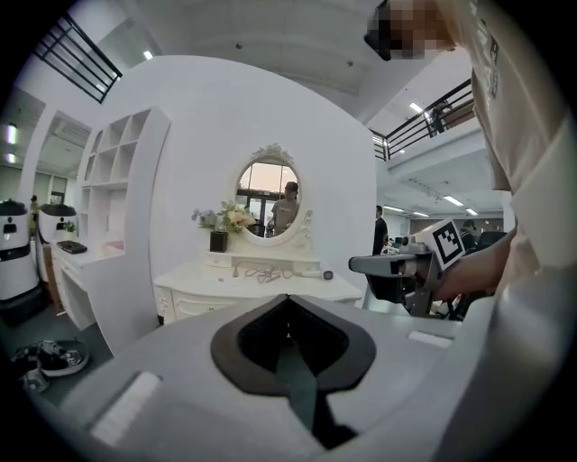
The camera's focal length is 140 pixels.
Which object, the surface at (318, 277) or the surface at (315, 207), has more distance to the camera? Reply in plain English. I'd go with the surface at (315, 207).
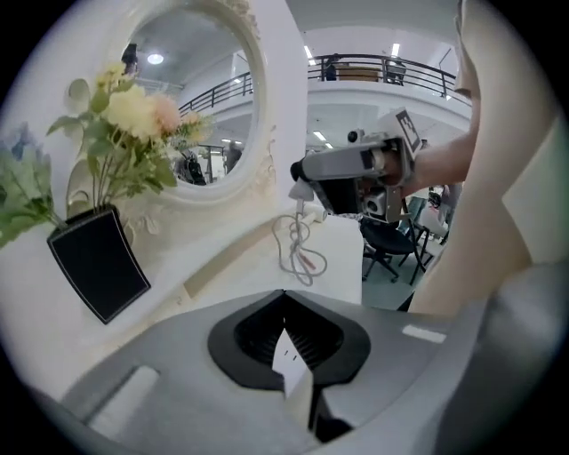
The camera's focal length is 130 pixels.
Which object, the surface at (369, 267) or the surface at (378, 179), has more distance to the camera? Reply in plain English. I'd go with the surface at (369, 267).
